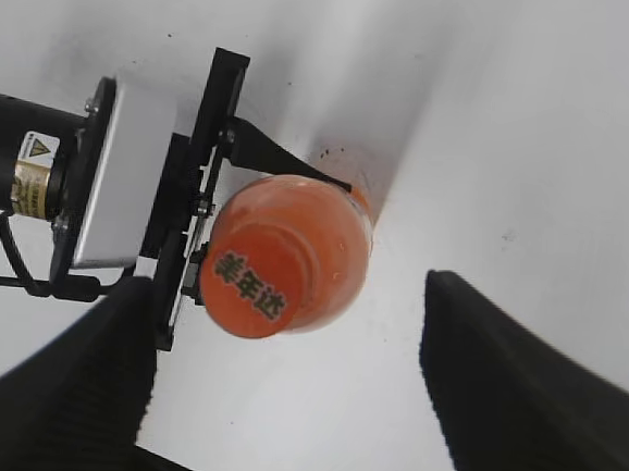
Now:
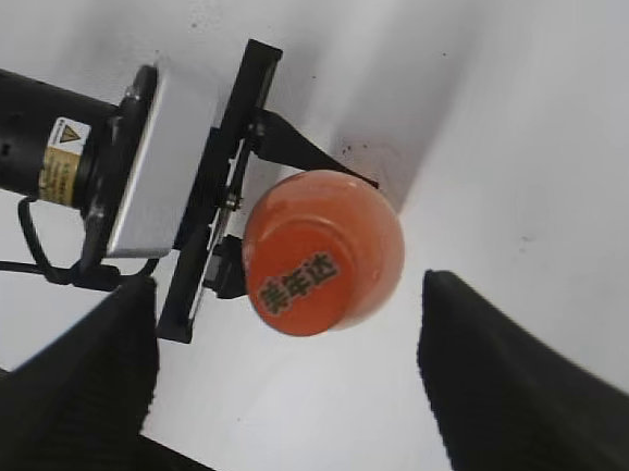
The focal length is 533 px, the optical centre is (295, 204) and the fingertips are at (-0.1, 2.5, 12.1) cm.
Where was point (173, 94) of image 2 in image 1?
[131, 105]
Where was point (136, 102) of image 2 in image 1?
[95, 114]
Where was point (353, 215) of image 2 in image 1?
[308, 222]
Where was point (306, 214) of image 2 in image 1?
[260, 221]
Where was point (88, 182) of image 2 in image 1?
[60, 194]
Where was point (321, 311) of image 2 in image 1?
[273, 314]
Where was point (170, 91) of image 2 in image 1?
[127, 103]
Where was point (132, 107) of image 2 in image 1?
[93, 119]
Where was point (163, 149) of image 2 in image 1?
[124, 160]
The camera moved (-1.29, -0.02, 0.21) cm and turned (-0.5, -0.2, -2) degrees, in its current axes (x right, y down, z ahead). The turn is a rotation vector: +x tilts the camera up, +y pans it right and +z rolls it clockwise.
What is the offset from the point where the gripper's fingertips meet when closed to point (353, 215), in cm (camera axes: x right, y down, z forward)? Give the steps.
Same point in image 1: (308, 222)
Lens distortion: small
Corrected for the turn = (308, 222) rotated by (0.5, 0.2, 2) degrees = (309, 218)
Parallax in x = 309 − 353 = -44 px
Pixels from centre = 309 − 295 = 14 px
Depth = (focal length × move right − pixels from centre × move ahead) / parallax = (533 × (-1.29) − 14 × 0.21) / (-44) = (-687.57 − 2.94) / (-44) = -690.51 / (-44) = 15.7 cm
Right of the camera = (x − centre x) × depth / focal length = (353 − 295) × 15.7 / 533 = 1.7 cm
Down from the camera = (y − centre y) × depth / focal length = (215 − 204) × 15.7 / 533 = 0.3 cm
Offset = (right, down, depth) − fingertips = (1.7, 0.3, 15.7) − (-0.1, 2.5, 12.1) = (1.8, -2.2, 3.6) cm
Between the fingers? no
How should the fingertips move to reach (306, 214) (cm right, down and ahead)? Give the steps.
Same point in image 1: (260, 221)
Lens distortion: small
Corrected for the turn = (260, 221) rotated by (0.5, 0.2, 2) degrees = (261, 215)
Parallax in x = 261 − 306 = -45 px
Pixels from centre = 261 − 295 = -34 px
Depth = (focal length × move right − pixels from centre × move ahead) / parallax = (533 × (-1.29) − (-34) × 0.21) / (-45) = (-687.57 − (-7.14)) / (-45) = -680.43 / (-45) = 15.1 cm
Right of the camera = (x − centre x) × depth / focal length = (306 − 295) × 15.1 / 533 = 0.3 cm
Down from the camera = (y − centre y) × depth / focal length = (214 − 204) × 15.1 / 533 = 0.3 cm
Offset = (right, down, depth) − fingertips = (0.3, 0.3, 15.1) − (-0.1, 2.5, 12.1) = (0.4, -2.2, 3.0) cm
Between the fingers? no
